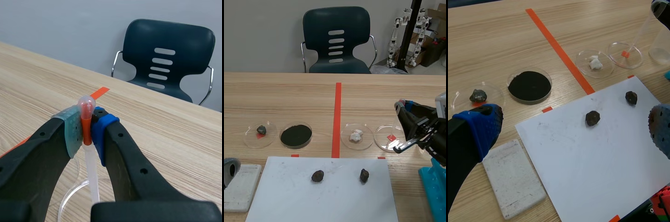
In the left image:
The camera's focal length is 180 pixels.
Looking through the camera, the pipette seen at x=87, y=130 is about 11.5 centimetres away.
Looking through the camera, pixel x=16, y=52 is about 58.0 centimetres away.
Looking through the camera, pixel x=168, y=124 is about 34.7 centimetres away.
Looking through the camera, pixel x=35, y=143 is about 7.6 centimetres away.
Looking through the camera, pixel x=61, y=26 is about 94.5 centimetres away.
